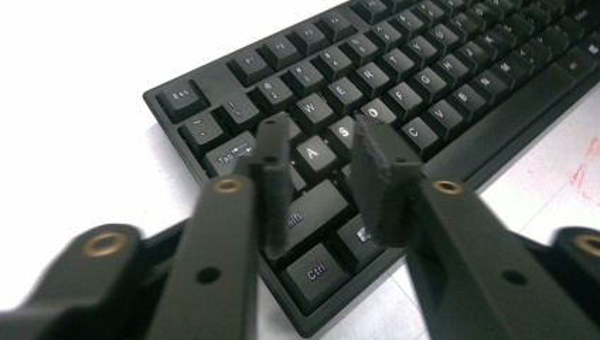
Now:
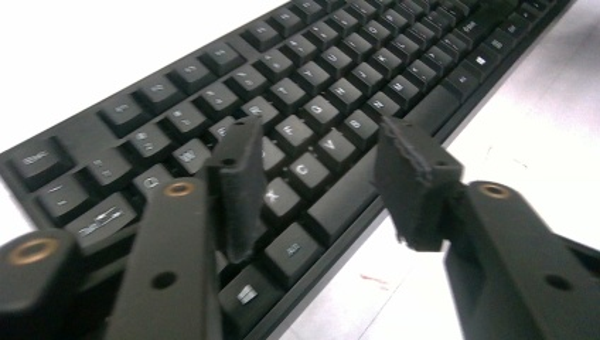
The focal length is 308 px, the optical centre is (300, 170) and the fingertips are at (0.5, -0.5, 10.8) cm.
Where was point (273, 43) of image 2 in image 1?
[383, 16]
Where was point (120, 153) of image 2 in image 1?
[249, 99]
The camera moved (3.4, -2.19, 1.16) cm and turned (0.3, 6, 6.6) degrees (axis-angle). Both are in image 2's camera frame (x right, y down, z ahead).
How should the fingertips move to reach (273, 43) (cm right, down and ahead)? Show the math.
In image 1: (383, 16)
Lens distortion: small
Corrected for the turn = (383, 16) rotated by (-0.3, -6, -6.6) degrees = (332, 14)
Parallax in x = 332 - 273 = 59 px
Pixels from centre = 332 - 300 = 32 px
Depth = (focal length * move right - pixels from centre * move ahead) / parallax = (308 * 3.4 - 32 * 1.16) / 59 = (1047.2 - 37.12) / 59 = 1010.08 / 59 = 17.1 cm
Right of the camera = (x - centre x) * depth / focal length = (273 - 300) * 17.1 / 308 = -1.5 cm
Down from the camera = (y - centre y) * depth / focal length = (43 - 170) * 17.1 / 308 = -7.1 cm
From the fingertips = (right, down, depth) - fingertips = (-1.5, -7.1, 17.1) - (0.5, -0.5, 10.8) = (-2.0, -6.6, 6.3) cm
Would the fingertips close on that exact spot? no
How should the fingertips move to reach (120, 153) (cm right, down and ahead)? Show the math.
In image 1: (249, 99)
Lens distortion: small
Corrected for the turn = (249, 99) rotated by (-0.3, -6, -6.6) degrees = (207, 107)
Parallax in x = 207 - 120 = 87 px
Pixels from centre = 207 - 300 = -93 px
Depth = (focal length * move right - pixels from centre * move ahead) / parallax = (308 * 3.4 - (-93) * 1.16) / 87 = (1047.2 - (-107.88)) / 87 = 1155.08 / 87 = 13.3 cm
Right of the camera = (x - centre x) * depth / focal length = (120 - 300) * 13.3 / 308 = -7.8 cm
Down from the camera = (y - centre y) * depth / focal length = (153 - 170) * 13.3 / 308 = -0.7 cm
From the fingertips = (right, down, depth) - fingertips = (-7.8, -0.7, 13.3) - (0.5, -0.5, 10.8) = (-8.3, -0.2, 2.5) cm
Would the fingertips close on that exact spot? no
